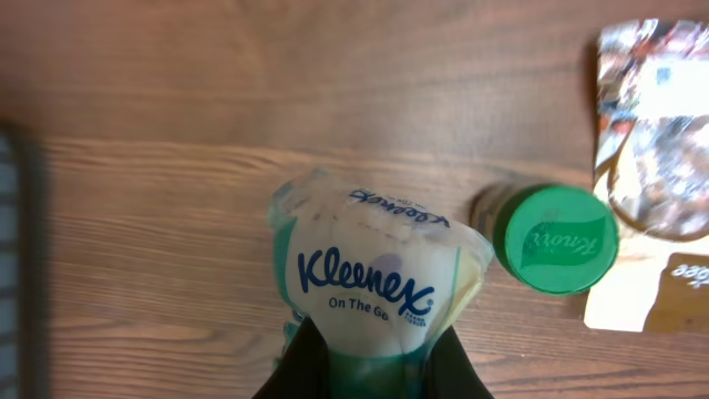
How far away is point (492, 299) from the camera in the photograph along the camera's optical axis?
0.978 feet

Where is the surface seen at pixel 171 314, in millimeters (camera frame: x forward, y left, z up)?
(319, 165, -101)

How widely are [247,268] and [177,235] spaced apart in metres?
0.068

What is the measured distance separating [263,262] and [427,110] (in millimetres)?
187

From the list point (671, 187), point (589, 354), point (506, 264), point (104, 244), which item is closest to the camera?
point (506, 264)

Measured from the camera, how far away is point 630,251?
265 millimetres

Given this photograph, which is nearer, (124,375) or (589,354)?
(589,354)

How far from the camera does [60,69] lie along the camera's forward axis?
310 millimetres

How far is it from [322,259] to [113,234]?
0.322 m

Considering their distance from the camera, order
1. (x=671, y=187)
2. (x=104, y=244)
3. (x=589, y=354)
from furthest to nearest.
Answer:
(x=104, y=244) > (x=589, y=354) > (x=671, y=187)

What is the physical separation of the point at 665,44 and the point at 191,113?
1.196ft

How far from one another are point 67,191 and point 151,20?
16.8 centimetres

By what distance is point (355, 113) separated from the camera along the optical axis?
29.5cm

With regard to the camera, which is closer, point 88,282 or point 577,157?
point 577,157

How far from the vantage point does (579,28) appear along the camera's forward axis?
0.916 ft

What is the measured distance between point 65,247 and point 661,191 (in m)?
0.495

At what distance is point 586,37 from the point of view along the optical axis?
0.916ft

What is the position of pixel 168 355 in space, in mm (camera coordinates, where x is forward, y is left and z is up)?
(322, 169, -140)

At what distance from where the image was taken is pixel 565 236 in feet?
0.690

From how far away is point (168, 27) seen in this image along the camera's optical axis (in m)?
0.301

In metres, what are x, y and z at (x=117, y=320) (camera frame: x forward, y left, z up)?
(0.323, 0.216, -0.109)

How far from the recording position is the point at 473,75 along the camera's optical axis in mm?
287

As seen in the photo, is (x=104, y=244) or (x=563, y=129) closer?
(x=563, y=129)
